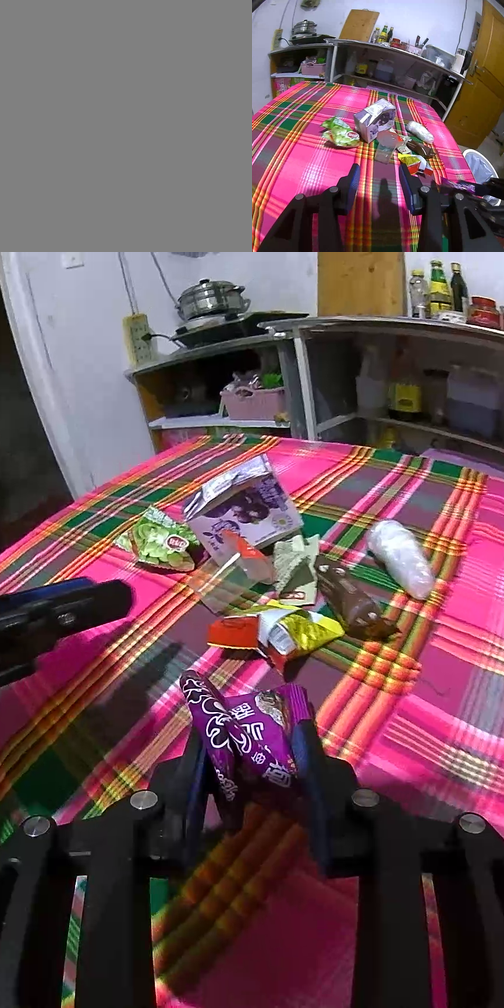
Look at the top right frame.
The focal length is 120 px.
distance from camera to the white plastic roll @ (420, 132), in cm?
26.2
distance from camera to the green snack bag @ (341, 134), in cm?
18.7
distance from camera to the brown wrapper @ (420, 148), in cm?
22.5
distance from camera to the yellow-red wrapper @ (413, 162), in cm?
17.5
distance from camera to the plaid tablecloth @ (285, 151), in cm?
15.3
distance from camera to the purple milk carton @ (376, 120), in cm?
19.8
